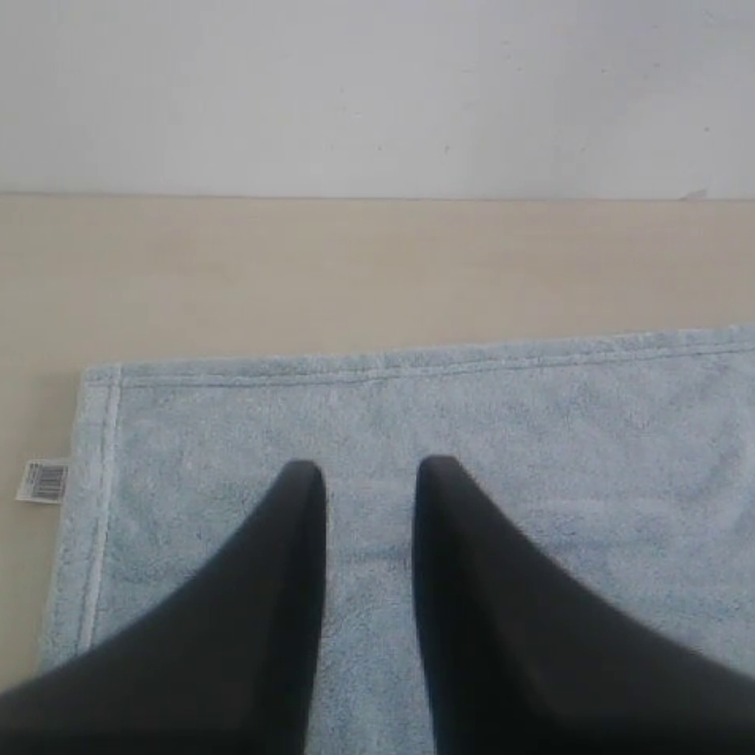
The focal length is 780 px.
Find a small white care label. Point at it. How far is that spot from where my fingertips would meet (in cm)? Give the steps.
Where the fingertips would meet: at (381, 550), depth ≈ 12.0 cm
Small white care label: at (43, 478), depth ≈ 40.4 cm
Ahead = object depth − fingertip depth = 40.4 − 12.0 = 28.4 cm
Right of the fingertips ≈ -17.0 cm
Down from the fingertips ≈ 3.8 cm
Distance = √(ahead² + right² + down²) = √(28.4² + (-17.0)² + 3.8²) = 33.3 cm
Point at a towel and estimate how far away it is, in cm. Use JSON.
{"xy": [580, 428], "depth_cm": 44.5}
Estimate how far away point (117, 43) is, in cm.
51.3
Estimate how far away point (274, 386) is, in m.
0.455
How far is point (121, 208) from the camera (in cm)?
58.5
